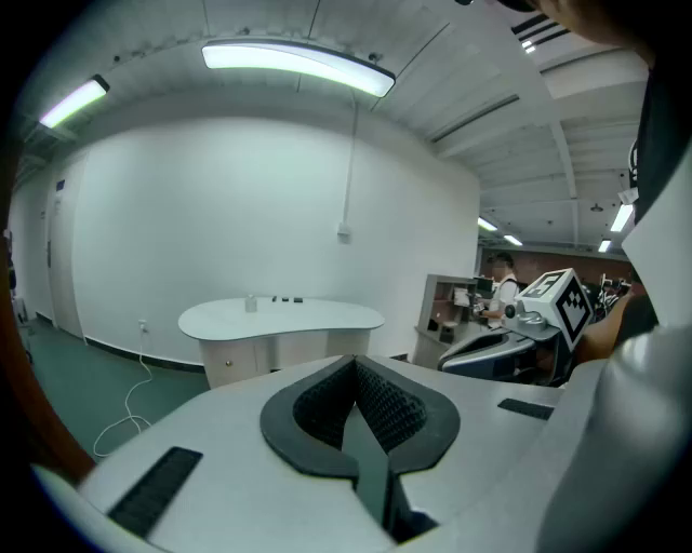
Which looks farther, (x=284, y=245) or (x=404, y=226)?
(x=404, y=226)

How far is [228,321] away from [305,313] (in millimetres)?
434

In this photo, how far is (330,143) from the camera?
1.122m

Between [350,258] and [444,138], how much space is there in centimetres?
173.3

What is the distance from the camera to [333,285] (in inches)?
53.08

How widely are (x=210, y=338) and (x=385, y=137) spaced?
6.476 feet

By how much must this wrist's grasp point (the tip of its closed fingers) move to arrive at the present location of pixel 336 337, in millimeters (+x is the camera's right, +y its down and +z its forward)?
(-83, 362, 958)

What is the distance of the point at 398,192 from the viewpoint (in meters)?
1.400

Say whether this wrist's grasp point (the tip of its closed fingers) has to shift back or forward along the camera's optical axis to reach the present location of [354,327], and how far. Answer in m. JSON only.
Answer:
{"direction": "forward", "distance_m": 0.753}

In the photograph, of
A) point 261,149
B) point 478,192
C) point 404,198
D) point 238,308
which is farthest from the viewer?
point 478,192

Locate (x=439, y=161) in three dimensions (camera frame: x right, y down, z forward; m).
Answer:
(1.060, -1.337, 1.511)

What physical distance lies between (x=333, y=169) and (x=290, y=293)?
1060 mm

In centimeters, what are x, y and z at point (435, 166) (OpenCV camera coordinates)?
(98.0, -123.6, 150.1)

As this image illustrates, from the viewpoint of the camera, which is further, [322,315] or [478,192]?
[478,192]

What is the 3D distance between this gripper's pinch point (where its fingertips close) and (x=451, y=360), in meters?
0.139

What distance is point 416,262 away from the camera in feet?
5.274

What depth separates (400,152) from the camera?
1.338 m

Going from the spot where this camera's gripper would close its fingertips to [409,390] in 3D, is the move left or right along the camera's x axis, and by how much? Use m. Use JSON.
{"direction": "right", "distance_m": 0.021}

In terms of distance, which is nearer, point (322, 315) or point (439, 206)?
point (322, 315)

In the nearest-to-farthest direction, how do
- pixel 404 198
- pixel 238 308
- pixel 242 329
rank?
pixel 242 329, pixel 238 308, pixel 404 198

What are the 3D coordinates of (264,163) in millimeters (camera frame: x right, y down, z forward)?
(-624, -848, 999)

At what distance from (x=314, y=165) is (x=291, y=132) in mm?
353

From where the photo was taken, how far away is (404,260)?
1.550 meters

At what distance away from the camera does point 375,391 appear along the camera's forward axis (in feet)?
0.273

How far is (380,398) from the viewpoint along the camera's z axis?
0.080 meters

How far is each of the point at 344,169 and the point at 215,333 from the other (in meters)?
1.409

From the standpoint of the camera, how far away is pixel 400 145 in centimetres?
132.4
